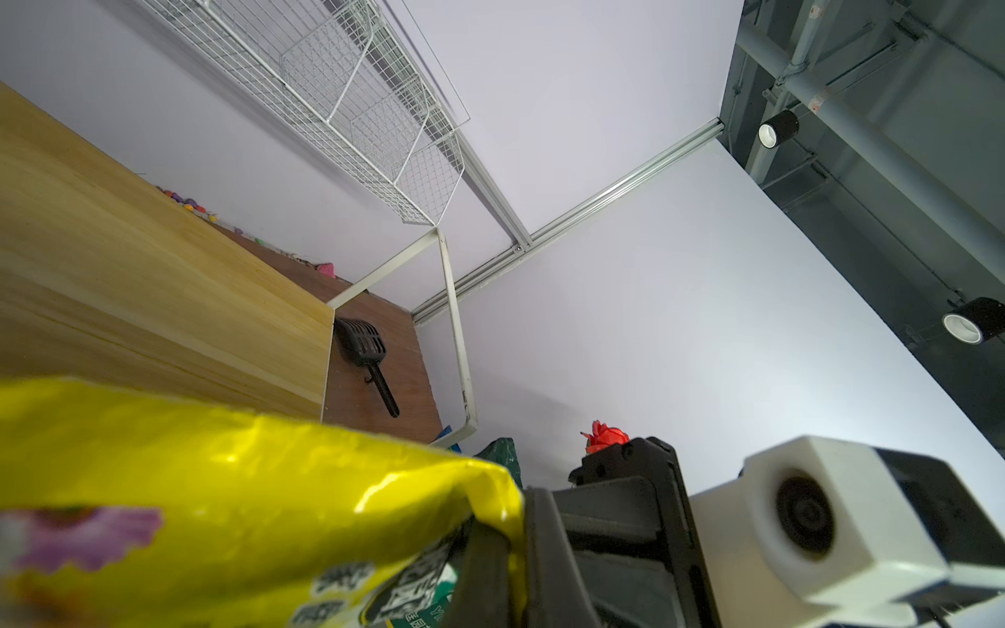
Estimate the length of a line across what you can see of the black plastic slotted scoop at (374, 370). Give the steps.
Actual size ≈ 20.5 cm
Endpoints: (349, 319), (398, 416)
Size in the image = √((398 − 349)² + (416 − 319)²) = 109 px
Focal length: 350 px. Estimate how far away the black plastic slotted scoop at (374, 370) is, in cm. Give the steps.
Distance from the camera = focal length × actual size / size in the image = 350 × 20.5 / 109 = 65.8 cm
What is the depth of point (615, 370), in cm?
83.9
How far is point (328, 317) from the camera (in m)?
0.380
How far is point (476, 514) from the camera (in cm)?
7.8
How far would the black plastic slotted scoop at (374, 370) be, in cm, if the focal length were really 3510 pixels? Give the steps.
Distance from the camera = focal length × actual size / size in the image = 3510 × 20.5 / 109 = 660.1 cm
